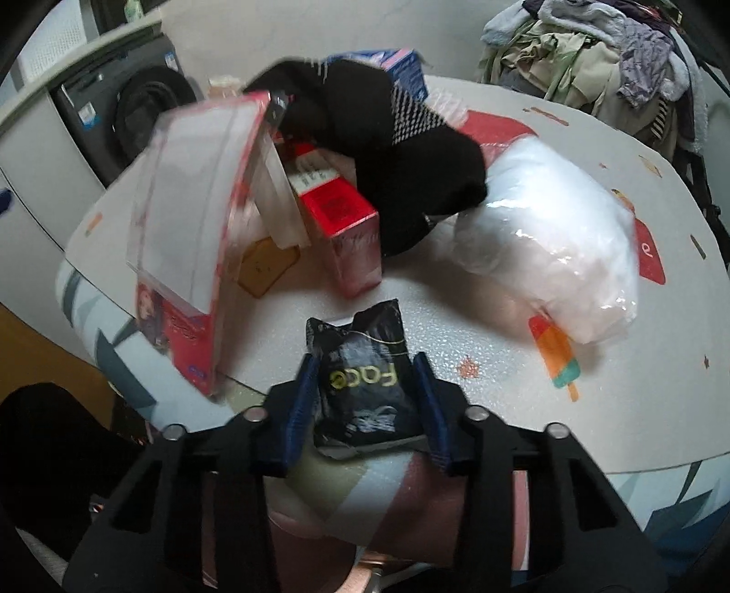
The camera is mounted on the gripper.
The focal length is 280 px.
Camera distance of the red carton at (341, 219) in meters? 0.112 m
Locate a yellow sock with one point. no yellow sock visible
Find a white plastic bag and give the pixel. (557, 232)
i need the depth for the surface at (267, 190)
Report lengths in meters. 0.113 m
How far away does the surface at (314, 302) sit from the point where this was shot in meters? 0.158 m
